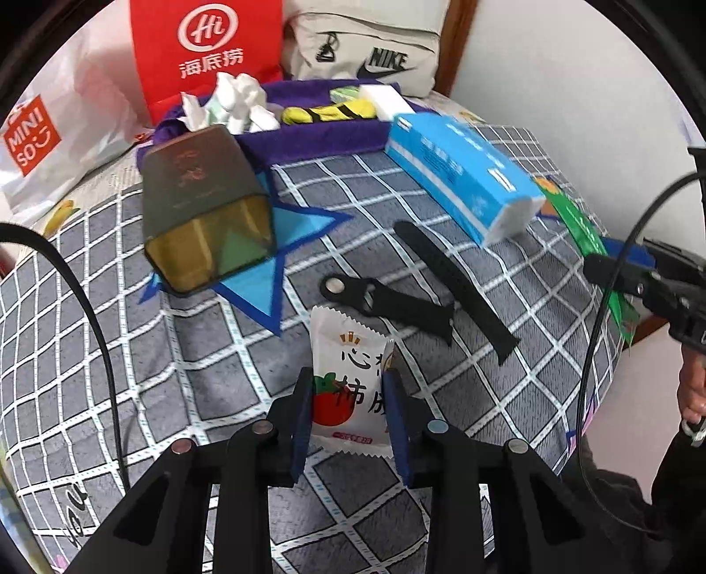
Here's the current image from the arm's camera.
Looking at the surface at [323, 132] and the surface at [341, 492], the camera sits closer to the surface at [341, 492].
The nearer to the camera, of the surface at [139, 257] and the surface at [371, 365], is the surface at [371, 365].
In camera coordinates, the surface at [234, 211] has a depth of 132 millimeters.
